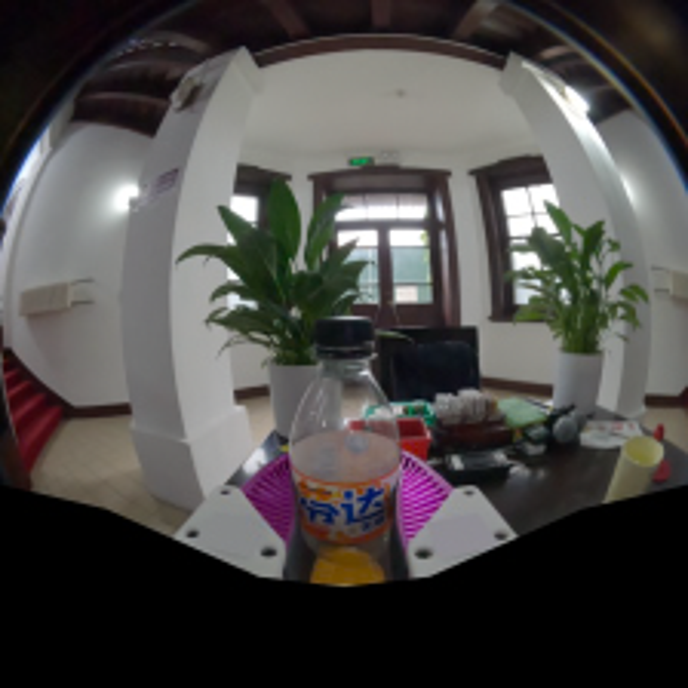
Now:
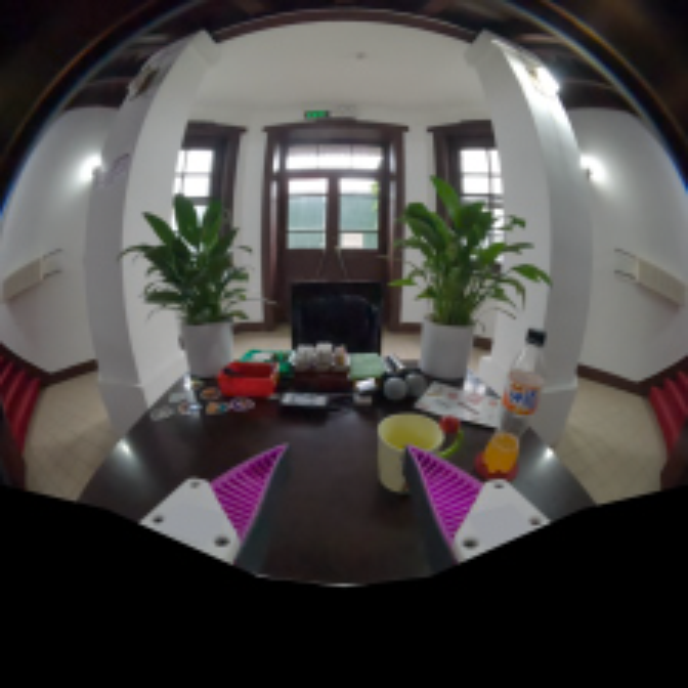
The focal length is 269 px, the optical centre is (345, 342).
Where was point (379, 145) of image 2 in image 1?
[424, 193]
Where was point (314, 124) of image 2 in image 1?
[359, 171]
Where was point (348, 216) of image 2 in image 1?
[400, 269]
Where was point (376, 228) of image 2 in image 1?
[429, 280]
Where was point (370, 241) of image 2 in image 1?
[424, 294]
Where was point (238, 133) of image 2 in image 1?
[283, 180]
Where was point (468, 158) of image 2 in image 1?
[510, 199]
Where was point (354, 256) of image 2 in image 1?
[409, 311]
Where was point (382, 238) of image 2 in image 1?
[436, 290]
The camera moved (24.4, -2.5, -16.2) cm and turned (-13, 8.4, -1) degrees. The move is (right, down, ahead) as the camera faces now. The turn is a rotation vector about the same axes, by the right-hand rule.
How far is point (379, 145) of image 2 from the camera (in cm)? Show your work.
In image 1: (424, 193)
Lens distortion: too large to triangulate
Depth by eye ~ 323.0 cm
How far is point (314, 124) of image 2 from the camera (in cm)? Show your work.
In image 1: (359, 171)
Lens distortion: too large to triangulate
Depth by eye ~ 273.1 cm
